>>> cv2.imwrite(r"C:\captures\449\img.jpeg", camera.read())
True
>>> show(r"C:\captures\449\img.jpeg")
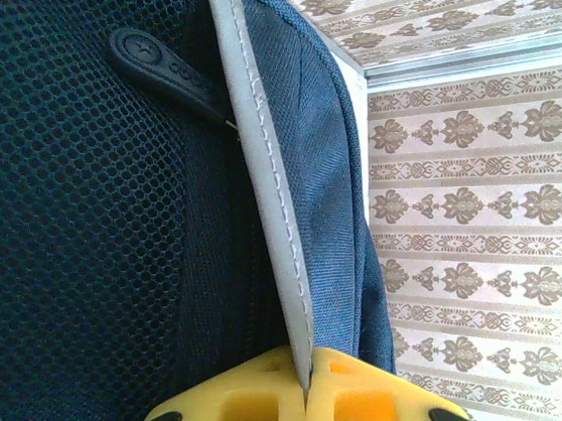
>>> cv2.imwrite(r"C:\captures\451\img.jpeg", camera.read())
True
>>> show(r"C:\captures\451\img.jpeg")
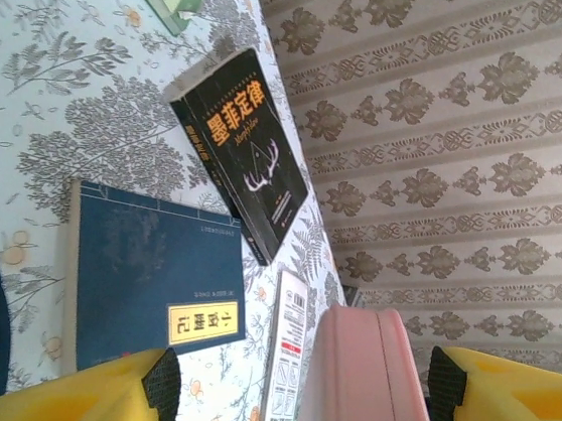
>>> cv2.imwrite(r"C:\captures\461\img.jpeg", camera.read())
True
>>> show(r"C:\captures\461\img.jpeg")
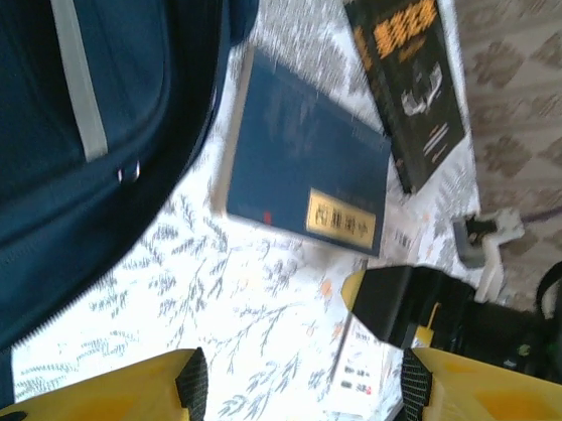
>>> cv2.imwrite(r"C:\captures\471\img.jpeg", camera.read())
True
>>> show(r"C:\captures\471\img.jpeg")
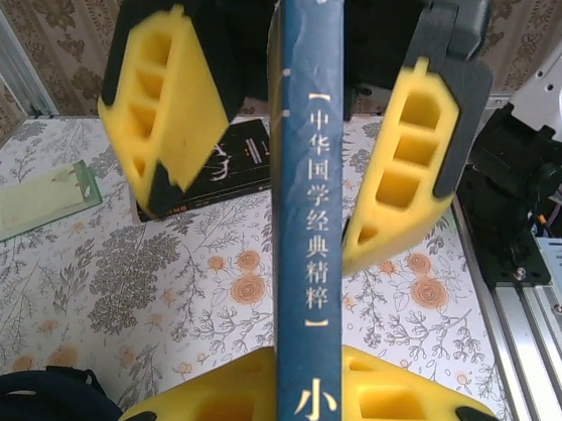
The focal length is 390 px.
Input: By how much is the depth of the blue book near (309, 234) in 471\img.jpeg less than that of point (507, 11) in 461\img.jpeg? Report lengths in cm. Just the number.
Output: 49
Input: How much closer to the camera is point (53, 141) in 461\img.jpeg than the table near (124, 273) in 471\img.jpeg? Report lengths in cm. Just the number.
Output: 34
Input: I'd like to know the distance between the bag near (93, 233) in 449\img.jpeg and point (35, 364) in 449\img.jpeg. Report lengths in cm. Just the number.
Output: 3
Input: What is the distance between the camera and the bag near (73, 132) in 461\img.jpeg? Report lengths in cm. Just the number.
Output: 14
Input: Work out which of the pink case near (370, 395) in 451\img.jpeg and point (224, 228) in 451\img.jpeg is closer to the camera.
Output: pink case near (370, 395) in 451\img.jpeg
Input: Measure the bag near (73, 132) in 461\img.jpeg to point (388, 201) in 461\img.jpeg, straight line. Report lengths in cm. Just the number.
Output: 34
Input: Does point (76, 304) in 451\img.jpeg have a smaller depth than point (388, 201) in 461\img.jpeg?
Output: yes
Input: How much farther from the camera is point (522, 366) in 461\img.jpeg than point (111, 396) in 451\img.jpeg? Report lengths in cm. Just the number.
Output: 18
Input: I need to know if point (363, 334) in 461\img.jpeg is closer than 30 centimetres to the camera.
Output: no
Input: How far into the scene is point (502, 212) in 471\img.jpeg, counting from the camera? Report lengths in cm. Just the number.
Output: 44
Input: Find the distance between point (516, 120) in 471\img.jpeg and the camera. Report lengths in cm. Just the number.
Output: 38
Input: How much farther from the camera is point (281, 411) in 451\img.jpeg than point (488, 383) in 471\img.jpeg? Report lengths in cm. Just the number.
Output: 10
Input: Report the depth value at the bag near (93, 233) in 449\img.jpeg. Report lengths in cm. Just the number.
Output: 9
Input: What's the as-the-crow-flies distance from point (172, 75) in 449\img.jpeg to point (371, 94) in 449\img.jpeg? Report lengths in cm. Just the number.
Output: 77
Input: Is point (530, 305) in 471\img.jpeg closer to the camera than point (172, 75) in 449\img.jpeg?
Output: no
